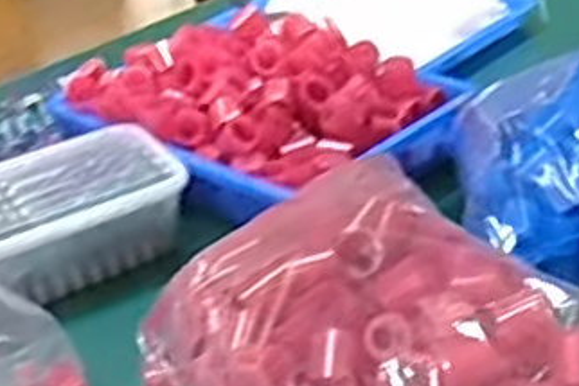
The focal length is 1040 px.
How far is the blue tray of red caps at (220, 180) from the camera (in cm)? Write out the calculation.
Edges: (48, 108), (470, 86)
Physical span ≈ 39.9 cm
Span in the image = √((470 − 48)² + (108 − 86)²) = 423 px
Depth = focal length × physical span ÷ span in the image = 1040 × 39.9 ÷ 423 = 98.1 cm
